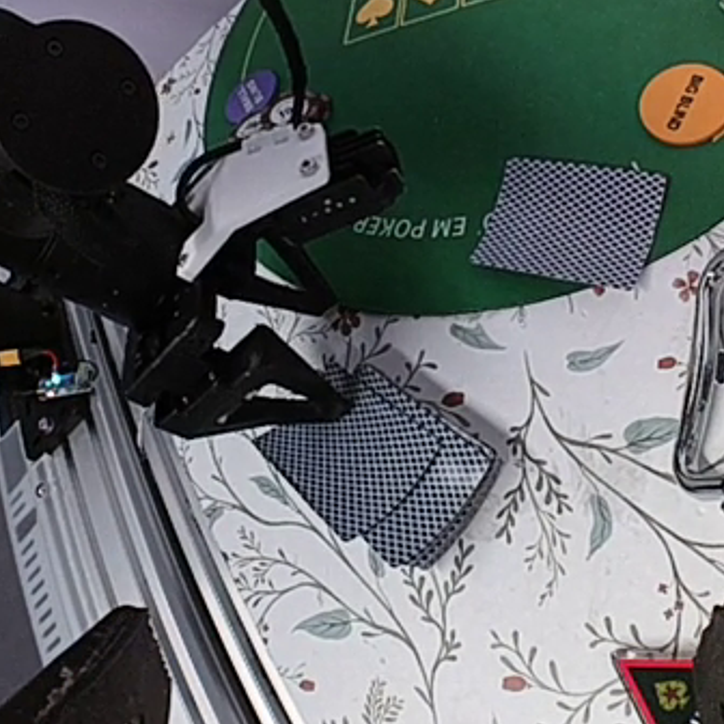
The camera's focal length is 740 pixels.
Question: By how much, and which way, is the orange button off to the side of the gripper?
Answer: 13 centimetres to the right

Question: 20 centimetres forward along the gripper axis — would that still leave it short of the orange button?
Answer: yep

